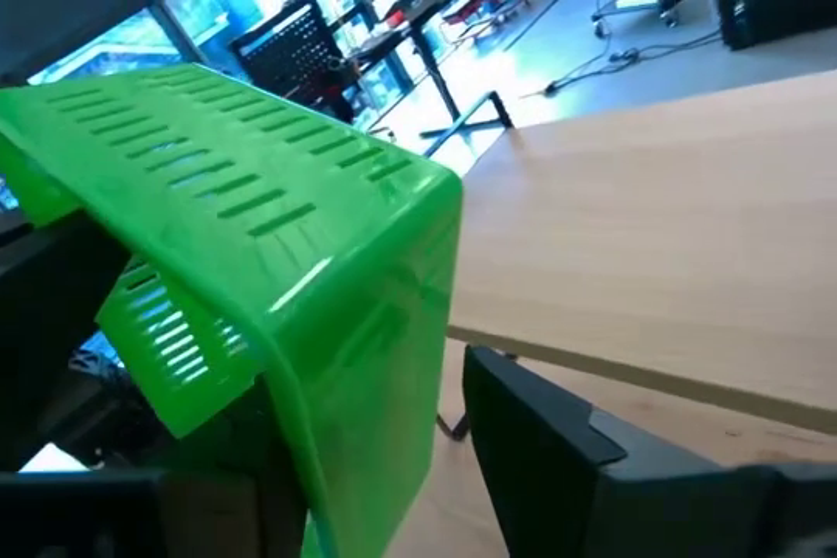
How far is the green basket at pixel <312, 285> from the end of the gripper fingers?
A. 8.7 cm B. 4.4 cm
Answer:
B
